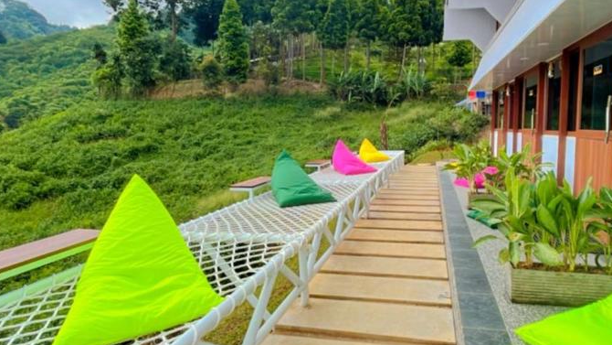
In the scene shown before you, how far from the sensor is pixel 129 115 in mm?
20448

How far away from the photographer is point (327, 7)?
24.1 m

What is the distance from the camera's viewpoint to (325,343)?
2039mm

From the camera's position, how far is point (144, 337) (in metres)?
1.50

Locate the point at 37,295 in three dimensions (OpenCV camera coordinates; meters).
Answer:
(-1.29, 0.59, 1.93)

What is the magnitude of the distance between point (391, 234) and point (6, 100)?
3002cm

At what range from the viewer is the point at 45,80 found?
99.9ft

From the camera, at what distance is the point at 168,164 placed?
52.5 ft

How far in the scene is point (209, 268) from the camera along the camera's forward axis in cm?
222

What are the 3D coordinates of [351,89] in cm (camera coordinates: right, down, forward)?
(283, -505, 2134)

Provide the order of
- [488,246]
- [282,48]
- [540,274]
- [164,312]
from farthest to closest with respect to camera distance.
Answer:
1. [282,48]
2. [488,246]
3. [540,274]
4. [164,312]

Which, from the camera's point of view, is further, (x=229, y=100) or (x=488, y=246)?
(x=229, y=100)

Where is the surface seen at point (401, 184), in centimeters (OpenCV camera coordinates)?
(190, 22, 687)

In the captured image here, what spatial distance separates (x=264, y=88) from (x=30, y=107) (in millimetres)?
14306

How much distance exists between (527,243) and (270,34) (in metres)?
26.7

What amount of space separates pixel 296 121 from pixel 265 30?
9942 mm

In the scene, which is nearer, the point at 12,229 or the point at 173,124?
the point at 12,229

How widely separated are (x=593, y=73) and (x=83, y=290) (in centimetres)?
466

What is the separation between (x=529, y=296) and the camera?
2.07 meters

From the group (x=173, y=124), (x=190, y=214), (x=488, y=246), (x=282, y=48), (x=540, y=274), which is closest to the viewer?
(x=540, y=274)

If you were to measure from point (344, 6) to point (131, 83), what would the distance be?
46.0 feet

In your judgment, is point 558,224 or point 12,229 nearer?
point 558,224

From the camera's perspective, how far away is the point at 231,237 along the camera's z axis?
2385 mm
